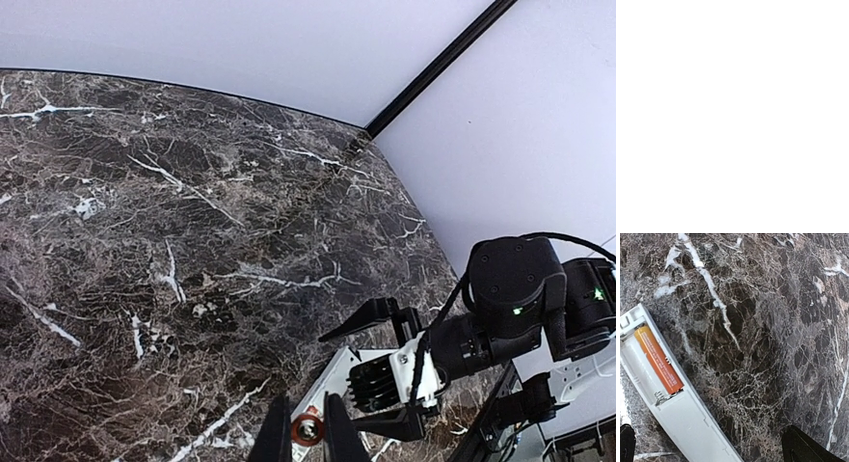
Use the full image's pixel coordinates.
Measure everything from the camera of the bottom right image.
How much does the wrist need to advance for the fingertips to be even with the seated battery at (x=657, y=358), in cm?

The seated battery at (x=657, y=358) is 2.7 cm ahead.

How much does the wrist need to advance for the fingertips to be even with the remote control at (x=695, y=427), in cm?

The remote control at (x=695, y=427) is 1.0 cm ahead.

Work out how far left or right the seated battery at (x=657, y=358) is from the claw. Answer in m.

0.030 m left, approximately.

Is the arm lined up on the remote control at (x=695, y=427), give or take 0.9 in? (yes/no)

yes

